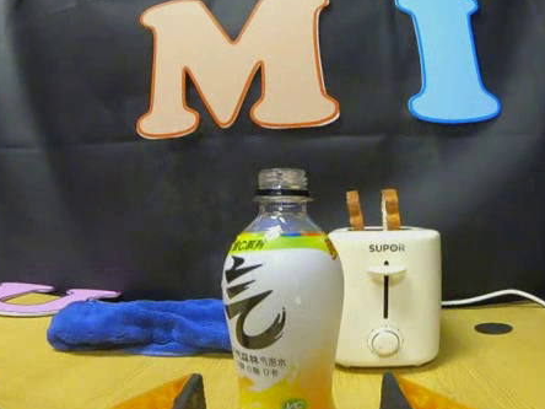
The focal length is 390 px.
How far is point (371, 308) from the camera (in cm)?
42.5
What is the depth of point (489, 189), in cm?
74.3
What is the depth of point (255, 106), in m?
0.759
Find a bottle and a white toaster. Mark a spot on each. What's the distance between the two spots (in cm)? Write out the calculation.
Bottle: at (281, 283), depth ≈ 17.9 cm
White toaster: at (390, 258), depth ≈ 41.5 cm
Gap in the image plane ≈ 10.8 cm
Depth gap = 41.5 - 17.9 = 23.6 cm
Total distance = √(gap in the image plane² + depth gap²) = √(10.8² + 23.6²) = 26.0 cm
